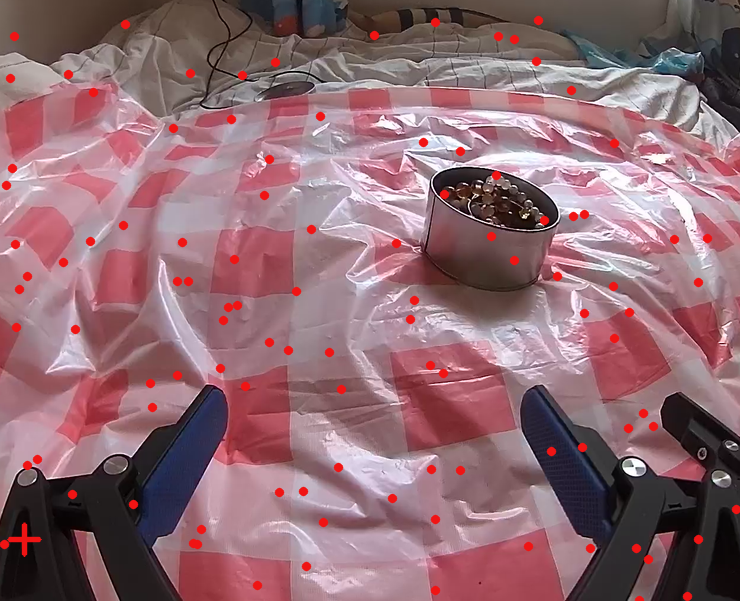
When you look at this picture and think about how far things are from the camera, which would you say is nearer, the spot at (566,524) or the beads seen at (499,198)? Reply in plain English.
I'd say the spot at (566,524).
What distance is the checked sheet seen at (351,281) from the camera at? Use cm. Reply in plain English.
I'd estimate 23cm.
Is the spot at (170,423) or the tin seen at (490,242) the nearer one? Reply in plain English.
The spot at (170,423) is closer.
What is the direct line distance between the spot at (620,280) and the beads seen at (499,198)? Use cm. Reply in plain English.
Straight line: 11cm.
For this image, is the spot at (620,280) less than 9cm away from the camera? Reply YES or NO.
NO
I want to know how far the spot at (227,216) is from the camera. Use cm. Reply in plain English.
I'd say 26cm.
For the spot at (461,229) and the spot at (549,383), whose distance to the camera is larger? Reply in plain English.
The spot at (461,229) sits farther back.
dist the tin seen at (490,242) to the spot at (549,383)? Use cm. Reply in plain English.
About 9cm.
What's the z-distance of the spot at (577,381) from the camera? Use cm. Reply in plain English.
Looks like 18cm.
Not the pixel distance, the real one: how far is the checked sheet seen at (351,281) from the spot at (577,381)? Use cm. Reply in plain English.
Straight line: 15cm.
